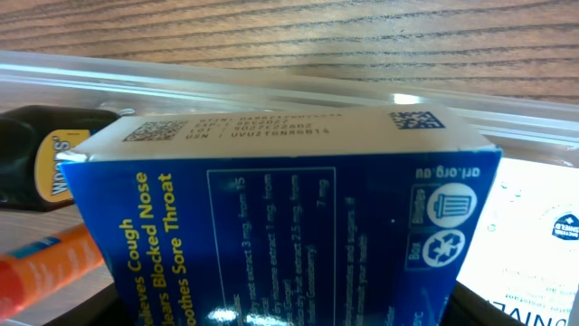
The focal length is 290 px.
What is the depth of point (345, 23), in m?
0.163
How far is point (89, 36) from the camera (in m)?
0.190
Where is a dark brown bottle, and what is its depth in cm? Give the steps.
Position in the image: (42, 130)
Endpoints: (52, 208), (59, 107)
Size in pixels = √((59 − 52)² + (208 − 107)²) = 101 px
True size ≈ 5.4 cm
Depth = focal length × true size / size in pixels = 290 × 5.4 / 101 = 15.5 cm
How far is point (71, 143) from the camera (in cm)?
15.4
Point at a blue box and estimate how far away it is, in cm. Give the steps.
Position in the image: (274, 217)
Endpoints: (84, 219), (479, 214)
Size in pixels = √((479 − 84)² + (219 − 214)²) = 395 px
True size ≈ 7.5 cm
Depth = focal length × true size / size in pixels = 290 × 7.5 / 395 = 5.5 cm
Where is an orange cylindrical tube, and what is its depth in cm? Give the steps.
Position in the image: (51, 262)
Endpoints: (28, 245), (53, 292)
Size in pixels = √((53 − 28)² + (292 − 245)²) = 53 px
True size ≈ 2.8 cm
Depth = focal length × true size / size in pixels = 290 × 2.8 / 53 = 15.3 cm
